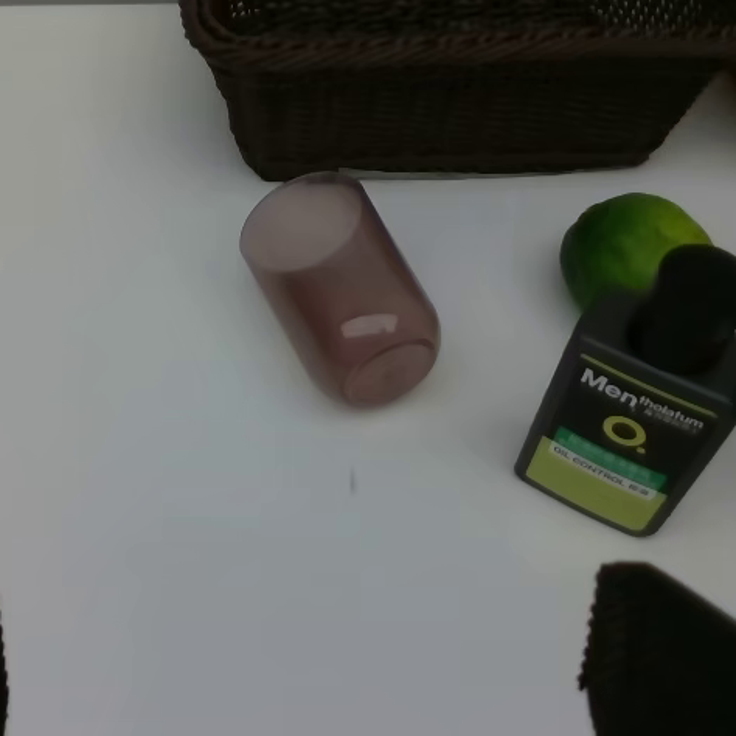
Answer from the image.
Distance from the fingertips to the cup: 29.4 cm.
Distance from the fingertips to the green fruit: 36.6 cm.
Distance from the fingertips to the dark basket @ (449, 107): 40.7 cm.
